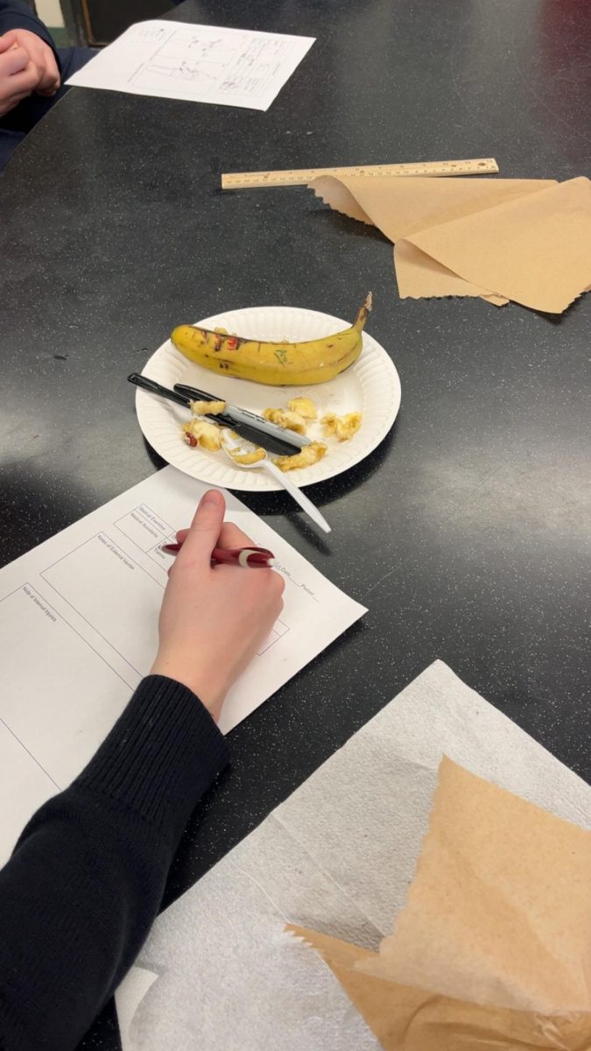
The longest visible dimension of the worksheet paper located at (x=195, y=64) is 12 inches.
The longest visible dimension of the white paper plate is 9 inches.
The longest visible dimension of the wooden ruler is 12 inches.
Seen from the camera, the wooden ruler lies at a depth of 41 inches.
